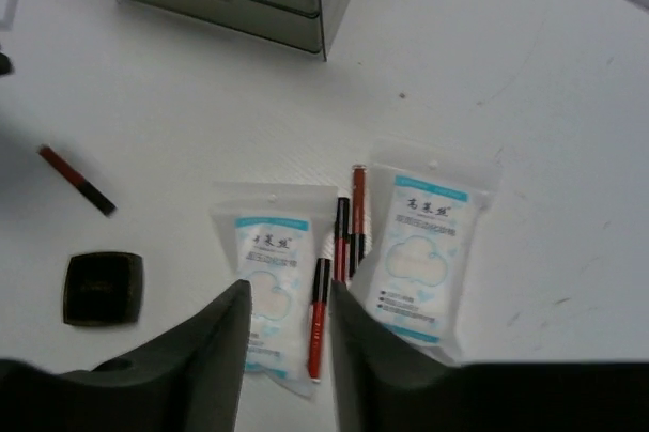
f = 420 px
(1) How far laterally do the gripper fingers have to travel to be aligned with the dark compact, in mm?
Solution: 173 left
(2) how far forward must the claw go to be level with the dark compact
[mm] Just the number.
Solution: 121
